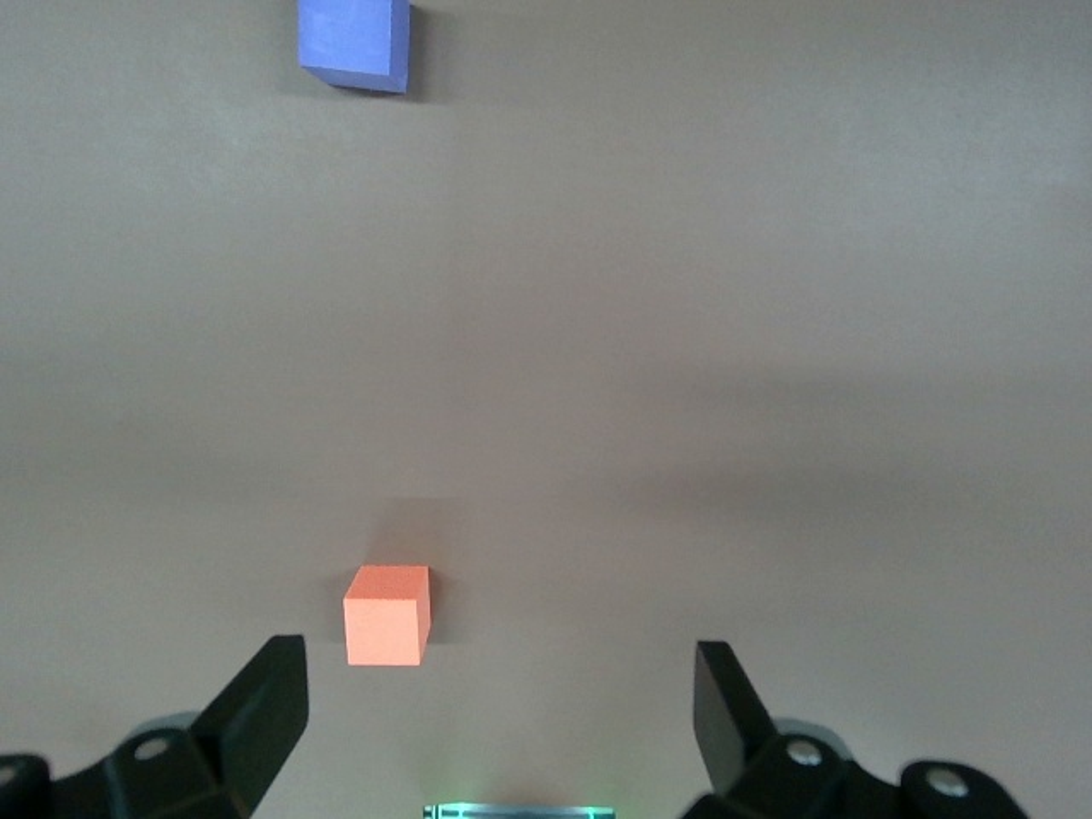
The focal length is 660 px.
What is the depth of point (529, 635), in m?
0.61
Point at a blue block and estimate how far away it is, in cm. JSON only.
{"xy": [354, 41], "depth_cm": 42.5}
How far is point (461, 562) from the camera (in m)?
0.59
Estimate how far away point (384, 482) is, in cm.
56.9
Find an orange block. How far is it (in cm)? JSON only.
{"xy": [388, 615], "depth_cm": 54.1}
